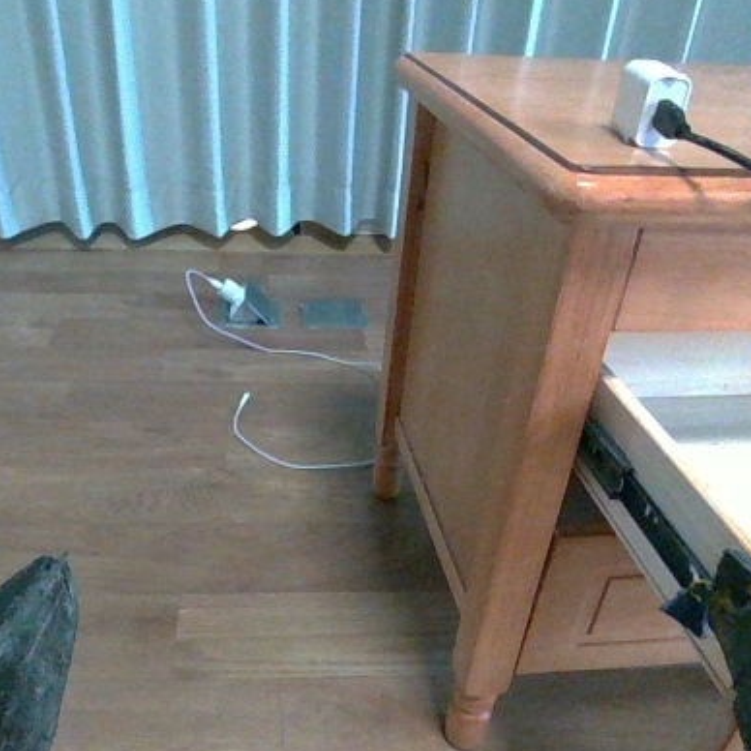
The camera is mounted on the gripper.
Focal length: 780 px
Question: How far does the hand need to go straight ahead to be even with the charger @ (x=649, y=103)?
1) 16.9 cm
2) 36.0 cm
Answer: 2

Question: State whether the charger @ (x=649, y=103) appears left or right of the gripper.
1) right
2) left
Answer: 1

